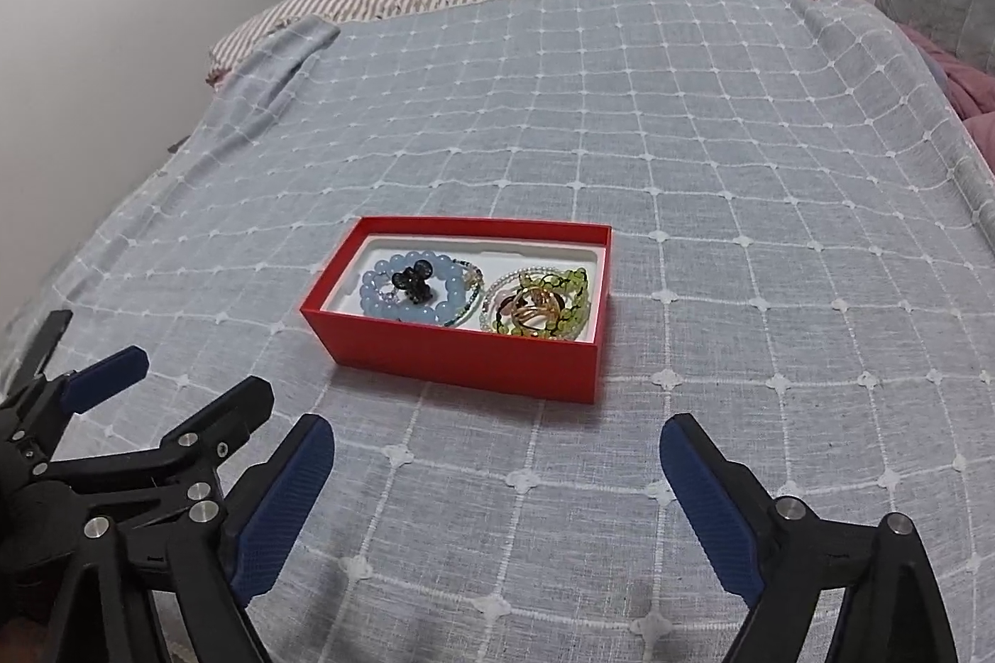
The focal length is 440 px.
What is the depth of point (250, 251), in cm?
40.9
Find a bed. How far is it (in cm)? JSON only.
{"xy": [727, 174], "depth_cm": 39.9}
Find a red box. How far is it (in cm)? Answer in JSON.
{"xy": [457, 363], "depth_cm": 24.5}
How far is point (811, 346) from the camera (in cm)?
24.0
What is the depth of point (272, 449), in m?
0.241
